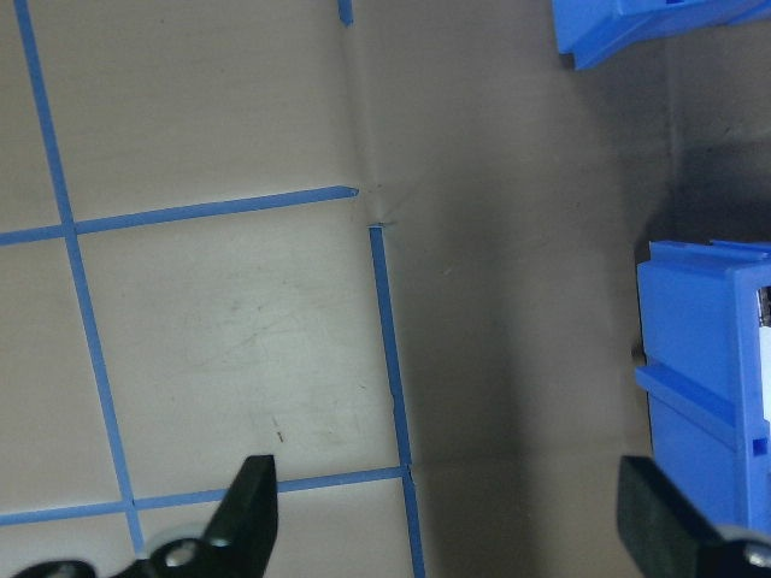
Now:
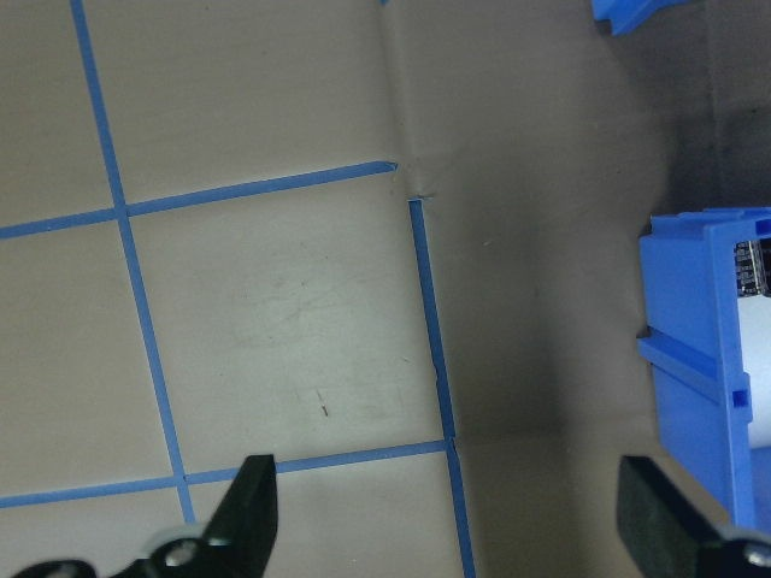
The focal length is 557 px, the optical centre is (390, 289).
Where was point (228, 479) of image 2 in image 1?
[180, 503]
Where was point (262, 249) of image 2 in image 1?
[217, 272]
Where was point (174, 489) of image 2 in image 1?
[122, 515]
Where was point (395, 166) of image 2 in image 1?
[356, 192]
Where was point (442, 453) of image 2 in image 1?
[398, 480]
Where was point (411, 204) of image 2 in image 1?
[371, 230]
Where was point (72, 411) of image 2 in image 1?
[15, 434]
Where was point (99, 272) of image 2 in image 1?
[44, 292]
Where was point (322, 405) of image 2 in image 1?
[277, 431]
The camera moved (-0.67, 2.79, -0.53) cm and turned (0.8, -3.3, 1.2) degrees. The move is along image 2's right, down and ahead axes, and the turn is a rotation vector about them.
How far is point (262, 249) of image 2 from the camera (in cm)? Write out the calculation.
Match in image 1: (217, 272)
Lens distortion: small
Corrected for the turn = (217, 272) rotated by (-0.8, 3.3, -1.2) degrees = (251, 283)
Parallax in y = 283 - 249 = 34 px
Pixels from centre = 283 - 289 = -6 px
Depth = (focal length × move down - pixels from centre × move ahead) / parallax = (557 × 2.79 - (-6) × (-0.53)) / 34 = (1554.03 - 3.18) / 34 = 1550.85 / 34 = 45.6 cm
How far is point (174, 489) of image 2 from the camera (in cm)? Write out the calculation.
Match in image 1: (122, 515)
Lens distortion: small
Corrected for the turn = (122, 515) rotated by (-0.8, 3.3, -1.2) degrees = (164, 523)
Parallax in y = 523 - 489 = 34 px
Pixels from centre = 523 - 289 = 234 px
Depth = (focal length × move down - pixels from centre × move ahead) / parallax = (557 × 2.79 - 234 × (-0.53)) / 34 = (1554.03 - (-124.02)) / 34 = 1678.05 / 34 = 49.4 cm
